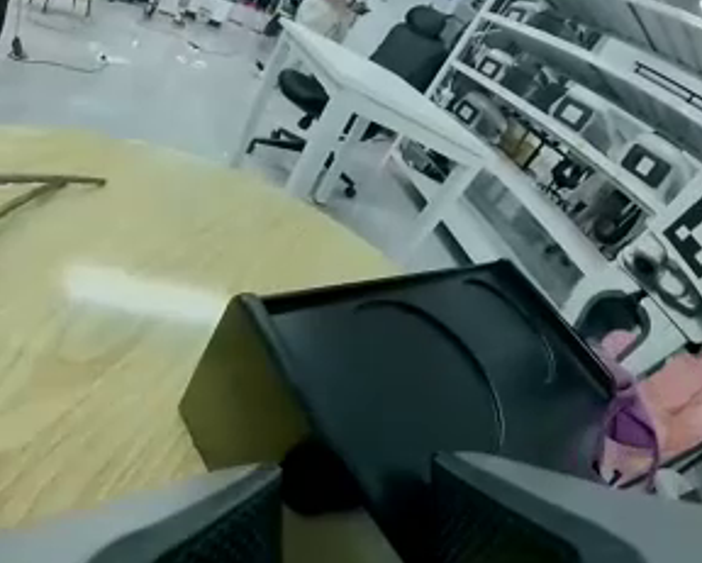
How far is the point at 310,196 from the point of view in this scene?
2.035 meters

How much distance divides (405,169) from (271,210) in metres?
2.750

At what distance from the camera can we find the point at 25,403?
0.398 feet

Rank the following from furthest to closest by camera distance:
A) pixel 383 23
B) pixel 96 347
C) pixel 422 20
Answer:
pixel 383 23 → pixel 422 20 → pixel 96 347

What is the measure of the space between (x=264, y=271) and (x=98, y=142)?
0.597ft

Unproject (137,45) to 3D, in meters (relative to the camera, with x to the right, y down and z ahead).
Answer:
(-1.798, -2.005, 2.545)

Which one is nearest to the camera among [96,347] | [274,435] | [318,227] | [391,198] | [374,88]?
[274,435]

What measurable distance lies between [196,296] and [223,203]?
109mm

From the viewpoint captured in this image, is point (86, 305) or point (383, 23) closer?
point (86, 305)

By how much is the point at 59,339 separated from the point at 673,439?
6.249ft

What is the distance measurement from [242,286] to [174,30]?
453.6 cm

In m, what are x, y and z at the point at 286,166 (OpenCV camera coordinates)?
(-0.392, -0.699, 2.171)

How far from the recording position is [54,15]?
7.479ft

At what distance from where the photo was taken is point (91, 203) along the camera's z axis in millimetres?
213

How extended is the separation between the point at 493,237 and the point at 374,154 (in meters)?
1.281

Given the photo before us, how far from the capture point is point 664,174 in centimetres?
145.1

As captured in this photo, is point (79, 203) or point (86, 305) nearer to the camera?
point (86, 305)

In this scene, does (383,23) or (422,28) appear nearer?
(422,28)

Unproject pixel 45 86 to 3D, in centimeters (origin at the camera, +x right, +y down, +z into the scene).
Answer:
(-166.9, -106.9, 152.6)

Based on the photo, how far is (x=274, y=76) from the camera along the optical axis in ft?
4.724

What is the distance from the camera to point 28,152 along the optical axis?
0.681ft

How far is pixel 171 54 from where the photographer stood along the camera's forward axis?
2710 millimetres

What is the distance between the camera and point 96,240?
197 mm
